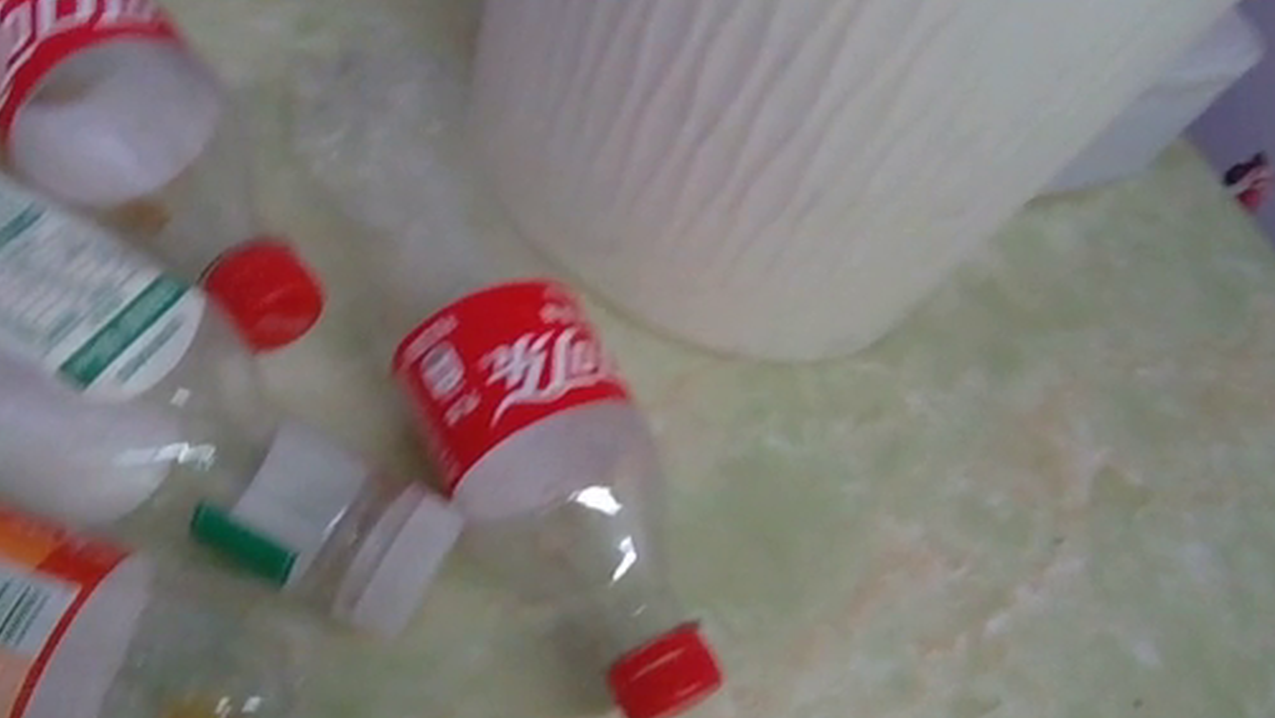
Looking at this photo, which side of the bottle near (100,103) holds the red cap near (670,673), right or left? right
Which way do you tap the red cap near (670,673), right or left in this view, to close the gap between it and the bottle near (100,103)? left
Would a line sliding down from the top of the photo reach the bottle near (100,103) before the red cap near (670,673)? yes
